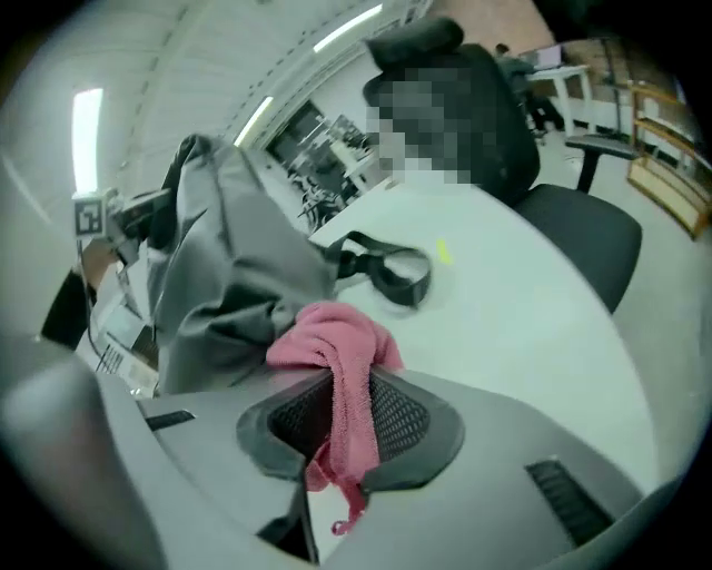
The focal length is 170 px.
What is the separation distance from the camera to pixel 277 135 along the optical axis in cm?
345.7

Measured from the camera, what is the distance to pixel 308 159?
411.6cm

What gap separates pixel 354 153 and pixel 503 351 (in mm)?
1783

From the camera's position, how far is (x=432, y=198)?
0.231 m

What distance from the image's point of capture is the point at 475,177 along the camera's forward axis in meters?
0.398

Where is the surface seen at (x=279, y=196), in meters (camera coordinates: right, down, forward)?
(-1.798, -2.098, 3.688)

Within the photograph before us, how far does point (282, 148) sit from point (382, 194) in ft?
17.628

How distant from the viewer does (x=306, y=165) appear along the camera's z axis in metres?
4.220

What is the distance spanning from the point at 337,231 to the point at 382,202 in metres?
0.144

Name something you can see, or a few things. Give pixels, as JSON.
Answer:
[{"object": "pink cloth", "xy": [333, 333]}]

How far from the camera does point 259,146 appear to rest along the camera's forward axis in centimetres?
340.9

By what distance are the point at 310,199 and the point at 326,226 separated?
1307 millimetres

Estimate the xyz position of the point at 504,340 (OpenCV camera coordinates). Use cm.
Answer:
(9.5, 3.7, 8.1)

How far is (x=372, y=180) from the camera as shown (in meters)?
2.424

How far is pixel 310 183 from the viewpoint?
14.101 feet
